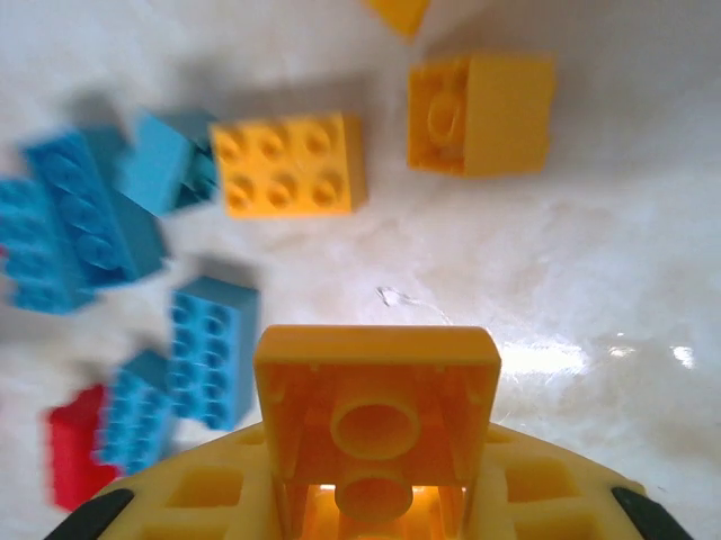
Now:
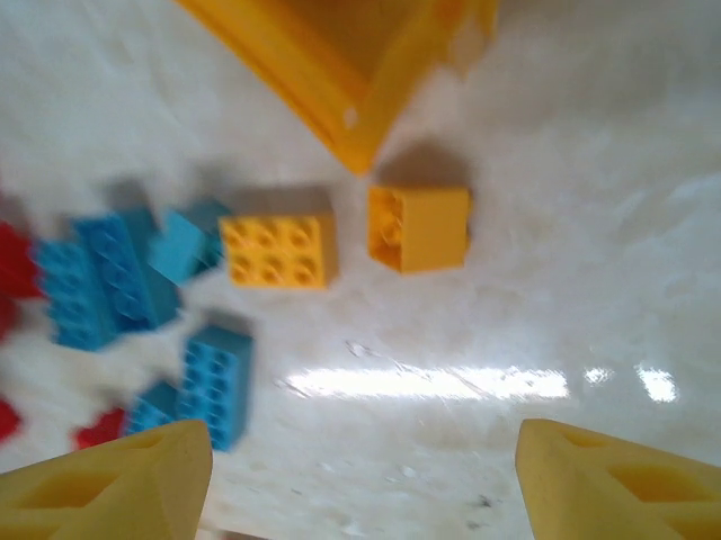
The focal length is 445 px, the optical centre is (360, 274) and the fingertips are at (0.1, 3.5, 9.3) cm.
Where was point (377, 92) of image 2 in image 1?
out of view
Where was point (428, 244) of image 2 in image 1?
[501, 134]
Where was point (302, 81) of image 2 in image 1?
out of view
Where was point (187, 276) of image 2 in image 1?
[171, 207]
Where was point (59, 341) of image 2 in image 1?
[18, 303]
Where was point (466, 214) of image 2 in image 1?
[550, 94]
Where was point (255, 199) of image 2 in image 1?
[254, 105]
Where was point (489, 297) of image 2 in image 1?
[569, 218]
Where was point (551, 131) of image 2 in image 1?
out of view
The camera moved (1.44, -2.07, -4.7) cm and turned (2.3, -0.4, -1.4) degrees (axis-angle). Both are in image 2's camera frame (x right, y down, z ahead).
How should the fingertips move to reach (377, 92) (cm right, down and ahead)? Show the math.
Match in image 1: out of view, so can't triangulate
Depth by eye ≈ 12.2 cm
Right of the camera = (x − centre x) × depth / focal length = (377 − 360) × 12.2 / 445 = 0.5 cm
Down from the camera = (y − centre y) × depth / focal length = (92 − 274) × 12.2 / 445 = -5.0 cm
From the fingertips = (right, down, depth) − fingertips = (0.5, -5.0, 12.2) − (0.1, 3.5, 9.3) = (0.4, -8.5, 2.9) cm
Between the fingers? no
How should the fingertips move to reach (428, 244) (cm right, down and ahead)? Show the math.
Match in image 1: (501, 134)
Lens distortion: small
Corrected for the turn = (501, 134) rotated by (-2.3, 0.4, 1.4) degrees = (506, 157)
Disparity in y = 157 − 244 = -87 px
Pixels from centre = 157 − 274 = -117 px
Depth = (focal length × move down − pixels from centre × move ahead) / disparity = (445 × (-2.07) − (-117) × (-4.7)) / (-87) = (-921.15 − 549.9) / (-87) = -1471.05 / (-87) = 16.9 cm
Right of the camera = (x − centre x) × depth / focal length = (428 − 360) × 16.9 / 445 = 2.6 cm
Down from the camera = (y − centre y) × depth / focal length = (244 − 274) × 16.9 / 445 = -1.1 cm
From the fingertips = (right, down, depth) − fingertips = (2.6, -1.1, 16.9) − (0.1, 3.5, 9.3) = (2.5, -4.6, 7.6) cm
Between the fingers? no
